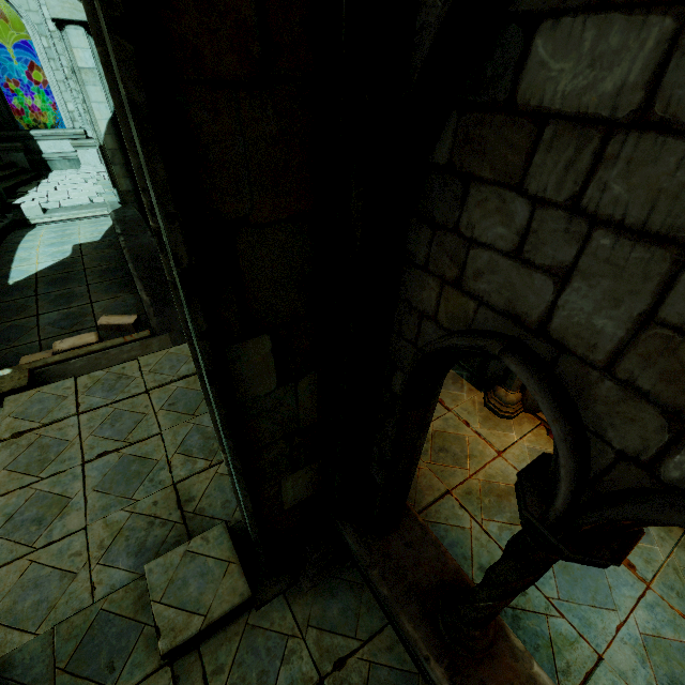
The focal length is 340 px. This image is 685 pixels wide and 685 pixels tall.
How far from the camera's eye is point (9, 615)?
10.2ft

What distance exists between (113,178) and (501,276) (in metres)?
14.6

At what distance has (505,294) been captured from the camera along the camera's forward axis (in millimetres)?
1384

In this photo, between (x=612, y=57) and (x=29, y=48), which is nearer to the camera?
(x=612, y=57)

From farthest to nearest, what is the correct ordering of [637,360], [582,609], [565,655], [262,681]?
1. [582,609]
2. [565,655]
3. [262,681]
4. [637,360]

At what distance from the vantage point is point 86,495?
399 centimetres

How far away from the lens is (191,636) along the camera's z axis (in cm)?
293

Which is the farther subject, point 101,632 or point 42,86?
point 42,86

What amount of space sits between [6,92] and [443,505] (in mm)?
28757

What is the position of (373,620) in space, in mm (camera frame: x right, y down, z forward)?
(285, 2599, 3205)

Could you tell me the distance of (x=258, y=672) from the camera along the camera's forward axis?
2.88 meters

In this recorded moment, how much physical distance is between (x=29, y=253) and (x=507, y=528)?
11730 millimetres

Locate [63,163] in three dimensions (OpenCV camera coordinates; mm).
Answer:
(-12179, -7831, 14961)

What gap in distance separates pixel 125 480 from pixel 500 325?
460 cm

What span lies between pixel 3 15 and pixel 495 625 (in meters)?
29.8

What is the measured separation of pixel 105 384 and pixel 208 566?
3474 mm

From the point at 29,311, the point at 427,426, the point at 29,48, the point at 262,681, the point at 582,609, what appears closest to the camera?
the point at 427,426

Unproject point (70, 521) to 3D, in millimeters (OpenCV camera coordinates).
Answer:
(-2987, 1966, 3756)

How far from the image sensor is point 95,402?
5051 mm

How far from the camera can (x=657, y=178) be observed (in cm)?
90

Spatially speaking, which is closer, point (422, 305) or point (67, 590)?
point (422, 305)

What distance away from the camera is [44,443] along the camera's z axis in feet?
14.8

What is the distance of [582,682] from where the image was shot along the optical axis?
9.66 feet
